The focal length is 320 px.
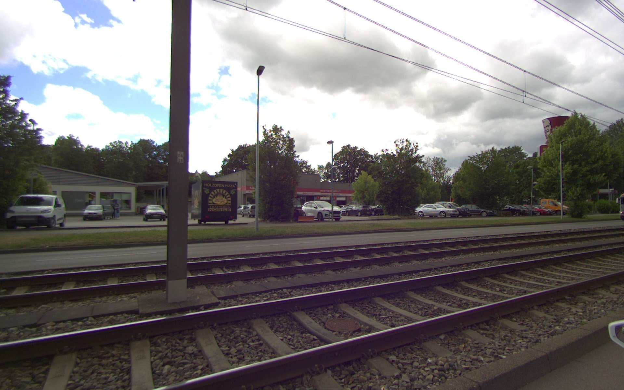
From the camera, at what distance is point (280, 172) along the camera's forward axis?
23129 millimetres

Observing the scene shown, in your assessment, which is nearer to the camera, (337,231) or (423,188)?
(337,231)

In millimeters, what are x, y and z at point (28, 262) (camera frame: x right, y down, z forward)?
(-7159, 1554, 8004)

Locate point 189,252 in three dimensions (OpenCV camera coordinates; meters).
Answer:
(-3.67, 1.55, 9.39)

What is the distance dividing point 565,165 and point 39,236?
4532 cm

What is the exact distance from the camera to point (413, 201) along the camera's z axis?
30.2m

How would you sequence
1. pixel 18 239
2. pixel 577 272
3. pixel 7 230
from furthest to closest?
pixel 7 230 → pixel 18 239 → pixel 577 272

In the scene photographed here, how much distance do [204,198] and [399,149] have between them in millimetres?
20055

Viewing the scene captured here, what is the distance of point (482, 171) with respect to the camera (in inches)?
1570

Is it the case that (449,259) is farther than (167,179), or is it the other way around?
(449,259)

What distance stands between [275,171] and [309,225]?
237 inches

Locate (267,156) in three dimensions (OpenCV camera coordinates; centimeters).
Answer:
(-340, -287, 2323)

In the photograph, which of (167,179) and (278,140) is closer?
(167,179)

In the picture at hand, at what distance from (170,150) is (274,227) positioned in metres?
12.7

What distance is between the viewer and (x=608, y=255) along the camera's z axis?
8916mm

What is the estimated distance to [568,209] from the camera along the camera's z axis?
38173mm

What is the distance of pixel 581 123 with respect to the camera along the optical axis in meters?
36.9

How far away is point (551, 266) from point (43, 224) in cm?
2298

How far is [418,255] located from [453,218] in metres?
20.8

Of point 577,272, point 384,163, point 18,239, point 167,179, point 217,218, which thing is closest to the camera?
point 167,179

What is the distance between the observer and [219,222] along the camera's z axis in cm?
2053

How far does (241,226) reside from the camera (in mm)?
16899

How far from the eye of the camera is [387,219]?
82.7 ft
